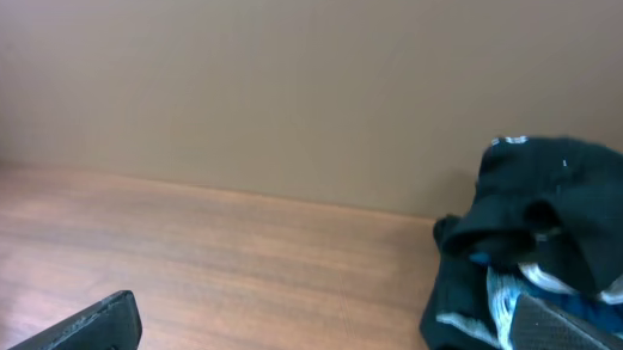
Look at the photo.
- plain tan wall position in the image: (315,65)
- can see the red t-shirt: 0.
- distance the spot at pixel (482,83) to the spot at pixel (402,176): 185 mm.
